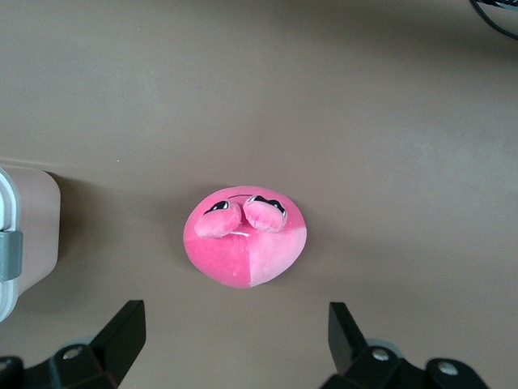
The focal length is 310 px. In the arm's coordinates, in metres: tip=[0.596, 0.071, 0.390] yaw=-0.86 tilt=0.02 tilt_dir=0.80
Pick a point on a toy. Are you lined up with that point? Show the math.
Toy: at (245, 234)
Going straight down, the gripper lands at: (251, 223)
Error right in the image ~ -0.008 m
Error up in the image ~ -0.014 m
Image right, in the arm's axes = (cos(yaw), sin(yaw)) = (cos(-0.86), sin(-0.86)) = (0.652, -0.758)
Image up, in the arm's axes = (-sin(yaw), cos(yaw)) = (0.758, 0.652)
Move = error right * image right + error up * image up = -0.008 * (0.652, -0.758) + (-0.014) * (0.758, 0.652) = (-0.016, -0.003) m
New position = tip + move = (0.596, 0.071) + (-0.016, -0.003) = (0.580, 0.068) m
Length of the move = sqrt((-0.016)**2 + (-0.003)**2) = 0.016 m
Lined up (within 0.02 m)? 0.016 < 0.02, so yes
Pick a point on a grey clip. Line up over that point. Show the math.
Grey clip: at (11, 239)
Going straight down, the gripper lands at: (251, 223)
Error right in the image ~ -0.304 m
Error up in the image ~ -0.015 m
Image right, in the arm's axes = (cos(yaw), sin(yaw)) = (cos(-0.86), sin(-0.86)) = (0.652, -0.758)
Image up, in the arm's axes = (-sin(yaw), cos(yaw)) = (0.758, 0.652)
Move = error right * image right + error up * image up = -0.304 * (0.652, -0.758) + (-0.015) * (0.758, 0.652) = (-0.210, 0.221) m
New position = tip + move = (0.596, 0.071) + (-0.210, 0.221) = (0.386, 0.292) m
Length of the move = sqrt((-0.210)**2 + 0.221**2) = 0.305 m
Lined up before moving (within 0.02 m)? 0.305 >= 0.02, so no
